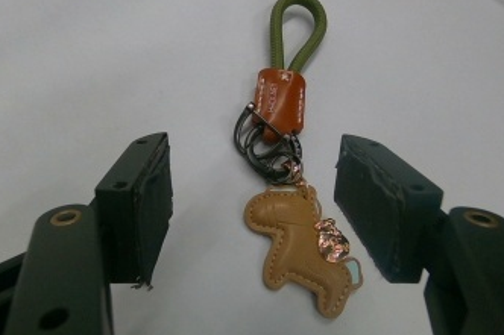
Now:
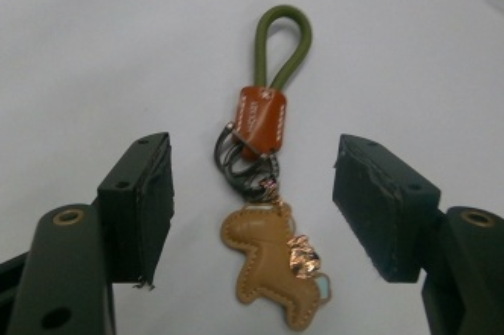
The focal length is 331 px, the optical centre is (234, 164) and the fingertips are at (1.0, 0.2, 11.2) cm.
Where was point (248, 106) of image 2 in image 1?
[267, 88]
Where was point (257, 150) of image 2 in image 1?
[279, 131]
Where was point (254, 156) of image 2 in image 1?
[276, 138]
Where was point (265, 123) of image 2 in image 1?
[286, 105]
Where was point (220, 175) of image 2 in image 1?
[241, 157]
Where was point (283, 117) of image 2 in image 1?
[302, 100]
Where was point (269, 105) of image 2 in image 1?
[289, 87]
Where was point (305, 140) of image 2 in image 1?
[325, 124]
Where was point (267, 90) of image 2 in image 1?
[286, 72]
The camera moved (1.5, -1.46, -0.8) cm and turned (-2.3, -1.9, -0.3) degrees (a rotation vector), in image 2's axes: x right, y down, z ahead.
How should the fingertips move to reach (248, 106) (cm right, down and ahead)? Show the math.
In image 1: (267, 88)
Lens distortion: small
Corrected for the turn = (267, 88) rotated by (2.3, 1.9, 0.3) degrees = (279, 74)
Shift in y = 74 - 106 = -32 px
Pixels from centre = 74 - 164 = -90 px
Depth = (focal length × move down - pixels from centre × move ahead) / shift = (331 × (-1.46) - (-90) × (-0.8)) / (-32) = (-483.26 - 72) / (-32) = -555.26 / (-32) = 17.4 cm
Right of the camera = (x - centre x) × depth / focal length = (248 - 234) × 17.4 / 331 = 0.7 cm
Down from the camera = (y - centre y) × depth / focal length = (106 - 164) × 17.4 / 331 = -3.0 cm
Offset = (right, down, depth) - fingertips = (0.7, -3.0, 17.4) - (1.0, 0.2, 11.2) = (-0.3, -3.2, 6.2) cm
Is that point where the fingertips would close? no
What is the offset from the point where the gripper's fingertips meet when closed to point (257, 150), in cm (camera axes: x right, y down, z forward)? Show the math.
In image 1: (279, 131)
Lens distortion: small
Corrected for the turn = (279, 131) rotated by (2.3, 1.9, 0.3) degrees = (291, 118)
Shift in x = 291 - 257 = 34 px
Pixels from centre = 291 - 234 = 57 px
Depth = (focal length × move right - pixels from centre × move ahead) / shift = (331 × 1.5 - 57 × (-0.8)) / 34 = (496.5 - (-45.6)) / 34 = 542.1 / 34 = 15.9 cm
Right of the camera = (x - centre x) × depth / focal length = (257 - 234) × 15.9 / 331 = 1.1 cm
Down from the camera = (y - centre y) × depth / focal length = (150 - 164) × 15.9 / 331 = -0.7 cm
Offset = (right, down, depth) - fingertips = (1.1, -0.7, 15.9) - (1.0, 0.2, 11.2) = (0.1, -0.9, 4.7) cm
Is that point where the fingertips would close? no
